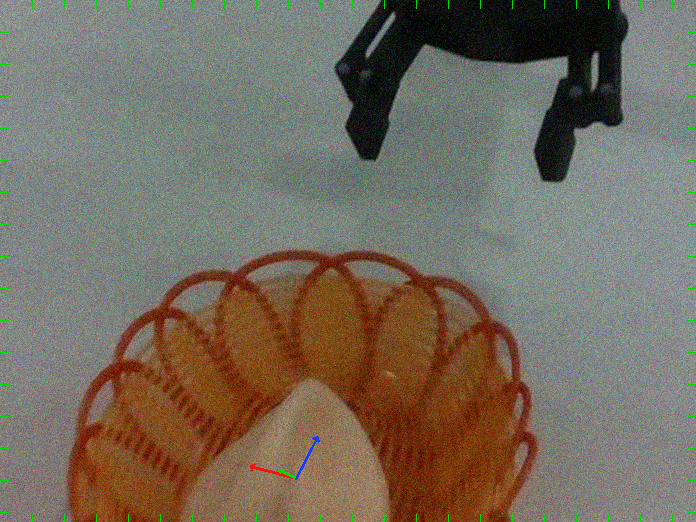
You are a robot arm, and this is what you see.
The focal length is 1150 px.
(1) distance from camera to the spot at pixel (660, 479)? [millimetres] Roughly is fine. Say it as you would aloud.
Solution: four hundred thirty-six millimetres
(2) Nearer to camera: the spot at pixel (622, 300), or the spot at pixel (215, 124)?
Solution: the spot at pixel (622, 300)
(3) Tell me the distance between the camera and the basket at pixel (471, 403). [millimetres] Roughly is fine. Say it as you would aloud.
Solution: four hundred nineteen millimetres
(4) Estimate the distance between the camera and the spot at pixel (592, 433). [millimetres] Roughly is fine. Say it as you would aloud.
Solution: four hundred fifty-four millimetres
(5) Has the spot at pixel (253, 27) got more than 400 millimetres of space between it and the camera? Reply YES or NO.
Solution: YES
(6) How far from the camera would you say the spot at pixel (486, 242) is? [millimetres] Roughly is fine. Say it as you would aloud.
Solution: five hundred sixty-eight millimetres
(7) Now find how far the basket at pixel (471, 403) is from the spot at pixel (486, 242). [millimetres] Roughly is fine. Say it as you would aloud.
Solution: one hundred sixty-three millimetres
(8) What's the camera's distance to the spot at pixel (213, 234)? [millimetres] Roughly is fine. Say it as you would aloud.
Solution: five hundred sixty-three millimetres
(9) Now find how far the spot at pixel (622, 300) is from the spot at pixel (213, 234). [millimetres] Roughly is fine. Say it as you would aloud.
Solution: one hundred ninety-five millimetres
